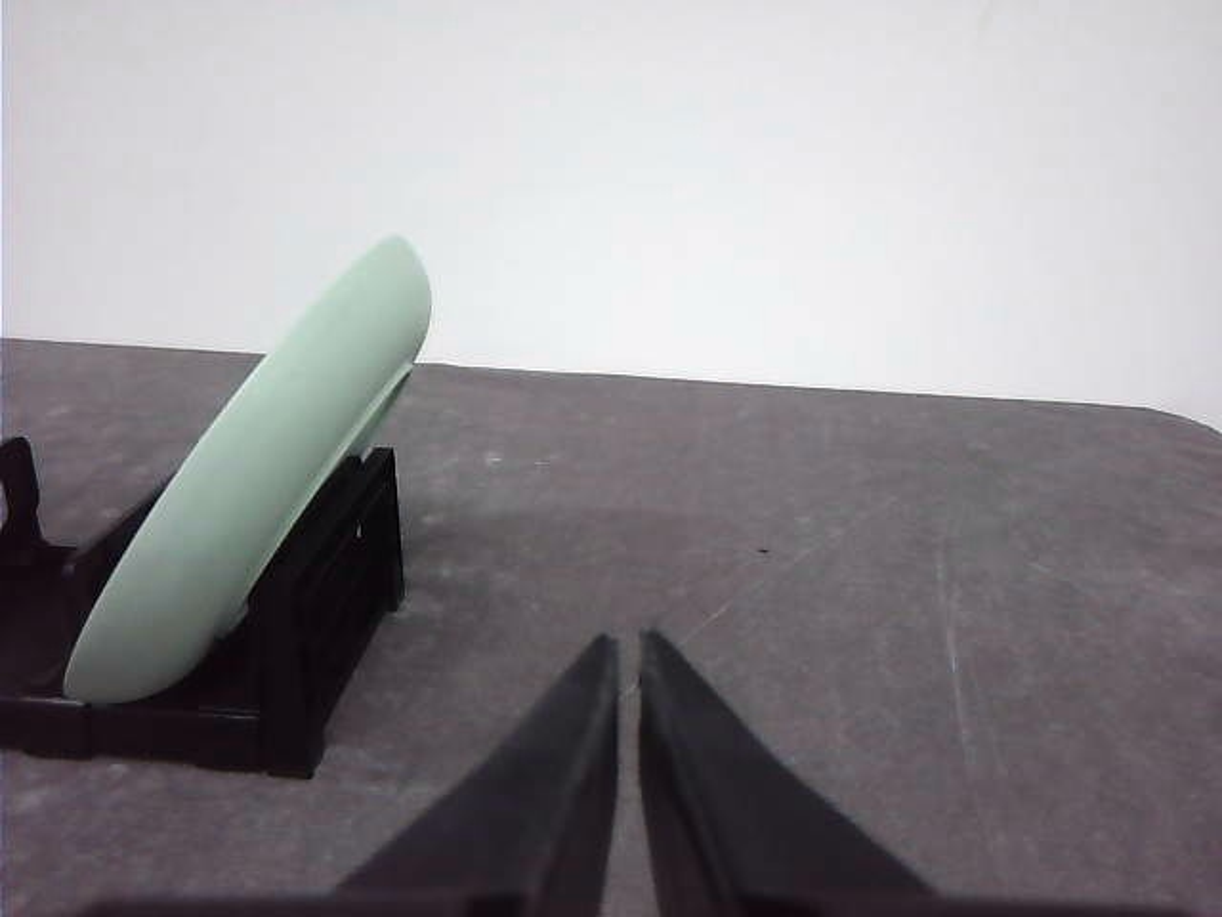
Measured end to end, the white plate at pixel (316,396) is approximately 6.9 inches.
